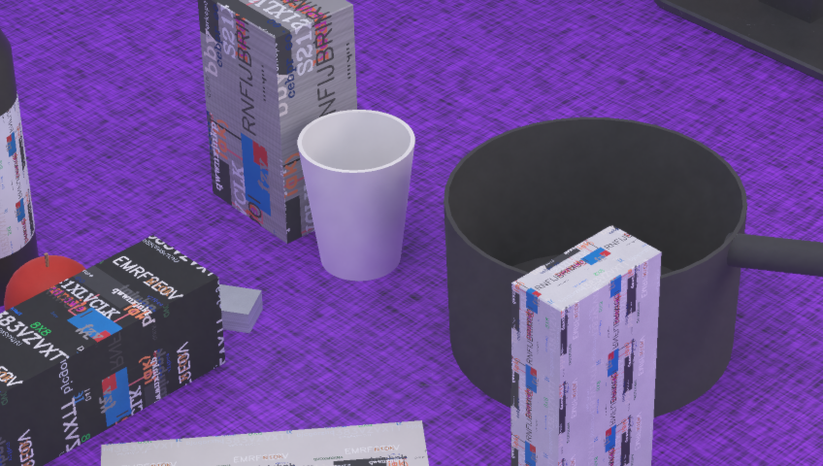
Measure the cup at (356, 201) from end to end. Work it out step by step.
Physical span ≈ 12.1 cm
Edges: (356, 110), (356, 280)
Span in pixels = 280 − 110 = 170 px
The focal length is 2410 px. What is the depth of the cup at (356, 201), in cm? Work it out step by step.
Distance from the camera = focal length × physical span ÷ span in pixels = 2410 × 12.1 ÷ 170 = 171.5 cm
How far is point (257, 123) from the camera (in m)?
1.72
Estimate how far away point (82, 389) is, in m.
1.55
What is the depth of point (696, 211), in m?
1.67
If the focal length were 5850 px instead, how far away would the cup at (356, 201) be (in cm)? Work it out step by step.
Distance from the camera = focal length × physical span ÷ span in pixels = 5850 × 12.1 ÷ 170 = 416.4 cm
